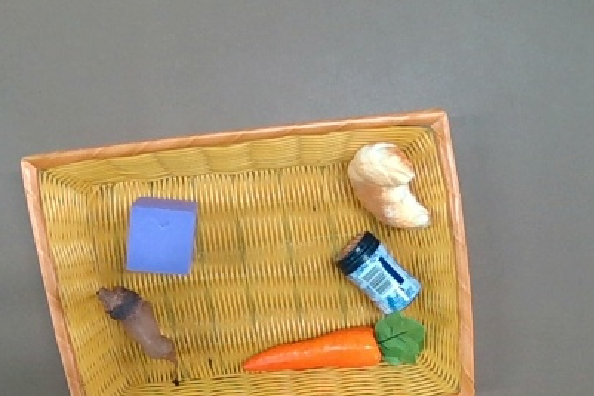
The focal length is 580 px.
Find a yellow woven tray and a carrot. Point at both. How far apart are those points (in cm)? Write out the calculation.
Yellow woven tray: at (264, 286), depth ~ 60.5 cm
Carrot: at (344, 347), depth ~ 58.3 cm
Gap in the image plane ~ 10.2 cm
Depth gap = 60.5 - 58.3 = 2.2 cm
Straight-line distance = sqrt(gap in the image plane**2 + depth gap**2) = sqrt(10.2**2 + 2.2**2) = 10.4 cm
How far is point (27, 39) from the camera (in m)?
0.57
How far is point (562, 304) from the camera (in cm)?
60.6
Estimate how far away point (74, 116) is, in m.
0.58
